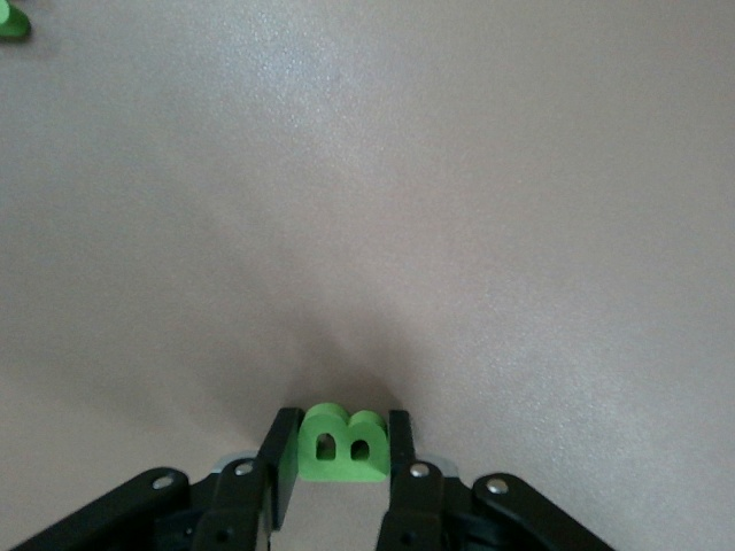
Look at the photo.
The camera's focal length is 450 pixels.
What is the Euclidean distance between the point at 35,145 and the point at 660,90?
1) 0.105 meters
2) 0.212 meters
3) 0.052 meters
2
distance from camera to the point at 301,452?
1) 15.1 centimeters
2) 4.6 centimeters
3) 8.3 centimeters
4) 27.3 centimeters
1
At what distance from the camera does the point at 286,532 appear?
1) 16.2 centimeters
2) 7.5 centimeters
1
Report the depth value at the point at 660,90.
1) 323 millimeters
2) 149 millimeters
2
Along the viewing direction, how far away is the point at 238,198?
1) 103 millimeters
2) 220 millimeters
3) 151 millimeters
3
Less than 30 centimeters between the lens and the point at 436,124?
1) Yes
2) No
1
